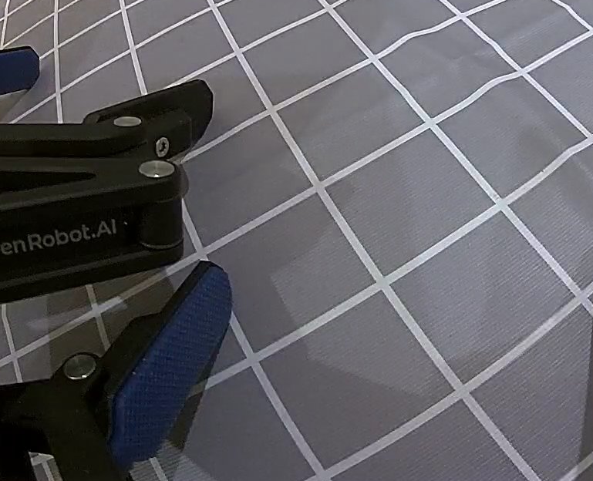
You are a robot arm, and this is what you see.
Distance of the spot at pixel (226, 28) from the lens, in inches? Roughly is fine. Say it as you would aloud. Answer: seven inches
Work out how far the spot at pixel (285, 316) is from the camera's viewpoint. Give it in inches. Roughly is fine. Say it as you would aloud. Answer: five inches
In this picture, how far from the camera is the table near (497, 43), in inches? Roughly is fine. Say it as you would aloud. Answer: five inches
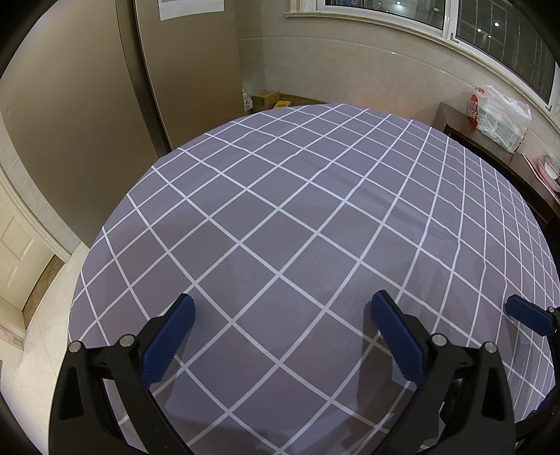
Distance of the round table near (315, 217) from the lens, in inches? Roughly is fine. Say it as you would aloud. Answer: six inches
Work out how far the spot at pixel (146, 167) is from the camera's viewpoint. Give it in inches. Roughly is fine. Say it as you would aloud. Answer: twenty-four inches
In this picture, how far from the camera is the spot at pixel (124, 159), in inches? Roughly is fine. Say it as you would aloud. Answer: twenty-one inches
